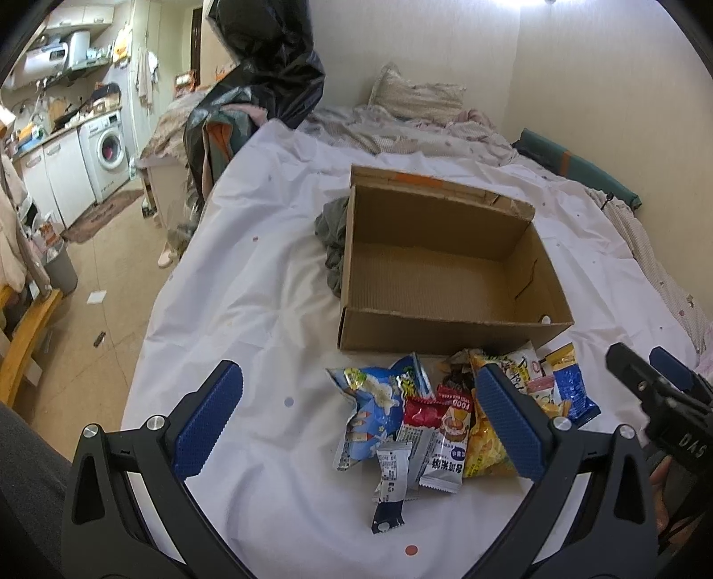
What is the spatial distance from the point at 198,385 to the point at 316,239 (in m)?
0.294

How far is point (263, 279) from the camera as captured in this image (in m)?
0.370

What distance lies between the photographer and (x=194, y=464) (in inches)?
2.39

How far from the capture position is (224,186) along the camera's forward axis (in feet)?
1.452

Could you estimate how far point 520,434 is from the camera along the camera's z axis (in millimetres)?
66

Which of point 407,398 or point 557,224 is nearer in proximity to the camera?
point 407,398

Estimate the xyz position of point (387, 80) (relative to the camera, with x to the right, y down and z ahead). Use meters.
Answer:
(0.168, -1.170, 1.241)

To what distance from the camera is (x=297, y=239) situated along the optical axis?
44.2cm

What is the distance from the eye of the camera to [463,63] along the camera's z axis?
1.240 m

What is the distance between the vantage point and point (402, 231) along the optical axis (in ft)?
1.289

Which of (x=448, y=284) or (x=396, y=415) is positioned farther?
(x=448, y=284)

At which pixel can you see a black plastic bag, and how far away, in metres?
(263,67), 0.701 metres

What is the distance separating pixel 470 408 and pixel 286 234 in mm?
377

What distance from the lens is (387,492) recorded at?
6.65 inches

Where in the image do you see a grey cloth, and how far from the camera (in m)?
[332,241], 0.427 m

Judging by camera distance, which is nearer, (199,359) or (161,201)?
(199,359)

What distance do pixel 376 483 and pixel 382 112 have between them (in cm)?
147.5

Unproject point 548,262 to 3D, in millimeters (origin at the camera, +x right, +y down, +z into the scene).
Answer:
(263, -32, 313)

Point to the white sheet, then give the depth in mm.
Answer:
(250,285), 358 mm

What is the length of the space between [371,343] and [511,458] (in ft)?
0.722
